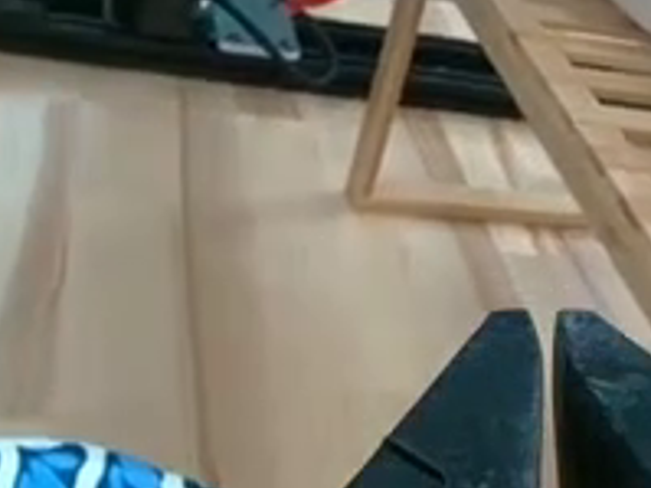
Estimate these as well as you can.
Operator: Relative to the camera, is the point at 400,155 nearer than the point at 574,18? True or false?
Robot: false
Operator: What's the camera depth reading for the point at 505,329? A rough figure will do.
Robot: about 0.10 m
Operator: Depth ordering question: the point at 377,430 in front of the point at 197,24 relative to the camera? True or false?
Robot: true
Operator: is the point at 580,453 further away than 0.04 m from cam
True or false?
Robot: true
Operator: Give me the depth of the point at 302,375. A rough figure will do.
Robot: about 0.47 m
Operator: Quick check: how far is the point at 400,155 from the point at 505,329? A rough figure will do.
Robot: about 0.53 m
